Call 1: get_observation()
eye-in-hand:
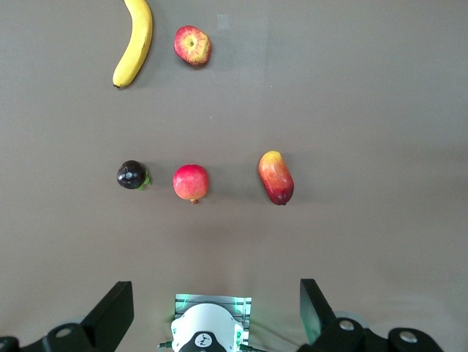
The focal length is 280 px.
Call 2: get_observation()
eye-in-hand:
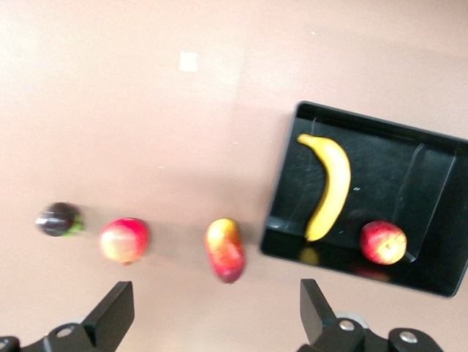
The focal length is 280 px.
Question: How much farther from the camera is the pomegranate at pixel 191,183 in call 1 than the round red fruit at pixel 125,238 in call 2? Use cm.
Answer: 9.7 centimetres.

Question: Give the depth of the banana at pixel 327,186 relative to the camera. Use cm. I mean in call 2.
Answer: Approximately 51.5 centimetres.

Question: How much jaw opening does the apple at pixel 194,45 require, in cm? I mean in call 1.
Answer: Approximately 6.9 centimetres.

